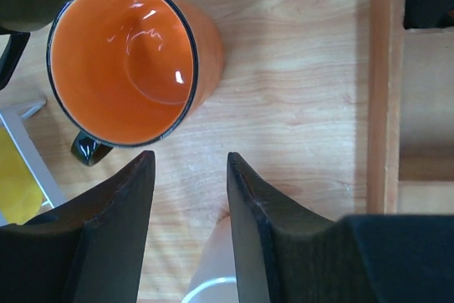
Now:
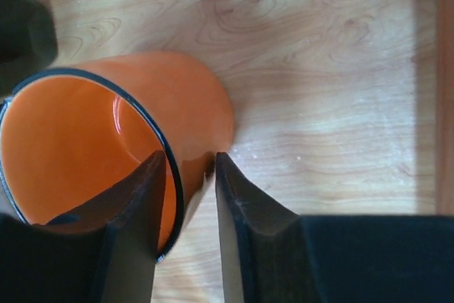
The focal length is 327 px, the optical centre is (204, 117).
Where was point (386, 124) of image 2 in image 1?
[336, 63]
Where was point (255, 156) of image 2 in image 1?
[237, 90]
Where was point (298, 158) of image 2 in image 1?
[271, 91]
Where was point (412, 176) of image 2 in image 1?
[353, 103]
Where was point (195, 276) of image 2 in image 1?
[176, 201]
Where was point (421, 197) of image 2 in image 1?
[359, 120]
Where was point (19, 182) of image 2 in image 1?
[61, 75]
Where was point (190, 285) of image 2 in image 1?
[171, 210]
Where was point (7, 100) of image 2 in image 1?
[66, 4]
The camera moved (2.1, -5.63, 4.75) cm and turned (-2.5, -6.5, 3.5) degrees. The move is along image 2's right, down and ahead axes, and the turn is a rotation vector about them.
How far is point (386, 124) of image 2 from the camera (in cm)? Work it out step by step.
Match in image 1: (336, 63)
Lens distortion: small
With the camera's turn undone = (336, 63) rotated by (2.5, 6.5, -3.5) degrees = (379, 35)
Parallax in y = 35 - 124 = -89 px
Pixels from centre = 35 - 117 = -82 px
Depth = (focal length * move down - pixels from centre * move ahead) / parallax = (327 * (-5.63) - (-82) * 4.75) / (-89) = (-1841.01 - (-389.5)) / (-89) = -1451.51 / (-89) = 16.3 cm
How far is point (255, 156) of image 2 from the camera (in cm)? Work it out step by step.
Match in image 1: (237, 90)
Lens distortion: small
With the camera's turn undone = (237, 90) rotated by (2.5, 6.5, -3.5) degrees = (273, 72)
Parallax in y = 72 - 156 = -84 px
Pixels from centre = 72 - 117 = -45 px
Depth = (focal length * move down - pixels from centre * move ahead) / parallax = (327 * (-5.63) - (-45) * 4.75) / (-84) = (-1841.01 - (-213.75)) / (-84) = -1627.26 / (-84) = 19.4 cm
